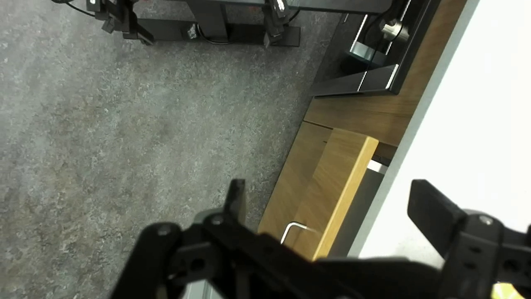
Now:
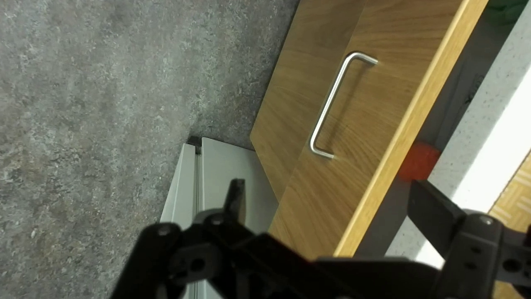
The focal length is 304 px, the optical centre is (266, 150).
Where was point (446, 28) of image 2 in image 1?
[326, 225]
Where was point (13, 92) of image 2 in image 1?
[82, 183]
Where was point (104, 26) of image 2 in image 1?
[154, 138]
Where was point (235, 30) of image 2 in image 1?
[251, 142]
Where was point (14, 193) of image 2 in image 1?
[67, 262]
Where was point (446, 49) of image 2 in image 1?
[327, 235]
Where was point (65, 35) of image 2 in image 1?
[126, 144]
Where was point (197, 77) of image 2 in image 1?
[219, 176]
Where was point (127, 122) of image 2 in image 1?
[162, 209]
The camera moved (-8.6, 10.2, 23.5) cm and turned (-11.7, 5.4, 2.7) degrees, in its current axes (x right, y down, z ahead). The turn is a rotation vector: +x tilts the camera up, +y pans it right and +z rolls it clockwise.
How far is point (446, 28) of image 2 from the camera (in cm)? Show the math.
Match in image 1: (326, 225)
Lens distortion: small
Corrected for the turn = (326, 225) rotated by (11.7, -5.4, -2.7) degrees = (297, 159)
Shift in x = 297 − 446 = -149 px
Pixels from centre = 297 − 266 = 31 px
Depth = (focal length × move right − pixels from centre × move ahead) / shift = (304 × (-8.6) − 31 × 23.5) / (-149) = (-2614.4 − 728.5) / (-149) = -3342.9 / (-149) = 22.4 cm
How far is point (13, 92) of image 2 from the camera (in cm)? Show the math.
Match in image 1: (82, 183)
Lens distortion: small
Corrected for the turn = (82, 183) rotated by (11.7, -5.4, -2.7) degrees = (42, 131)
Shift in y = 131 − 92 = 39 px
Pixels from centre = 131 − 150 = -19 px
Depth = (focal length × move down − pixels from centre × move ahead) / shift = (304 × 10.2 − (-19) × 23.5) / 39 = (3100.8 − (-446.5)) / 39 = 3547.3 / 39 = 91.0 cm
